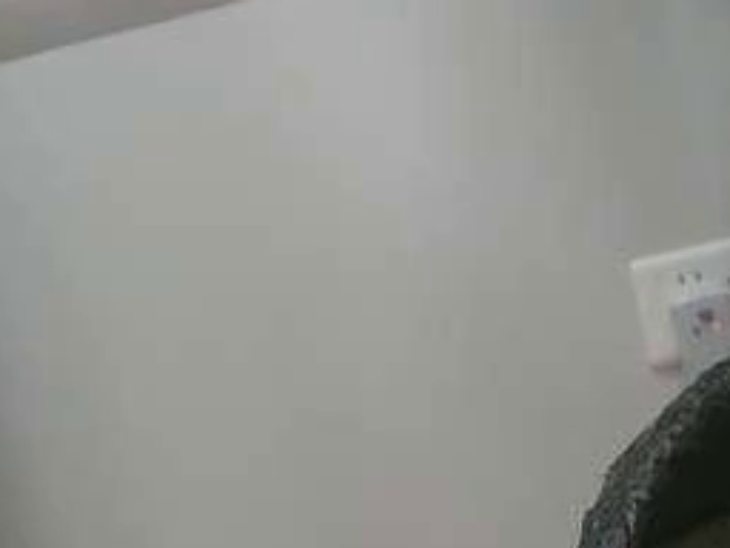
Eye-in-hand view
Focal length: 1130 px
- Find the depth of the spot at pixel [335, 318]. Reply in plain English.
- Somewhere near 86 cm.
- Report the depth value at the spot at pixel [286, 255]. Reply in plain English.
- Its depth is about 86 cm.
- In three-dimensional space, how far apart are the spot at pixel [220, 161] and the spot at pixel [335, 318]? Reply in plain English.
- Just about 14 cm.
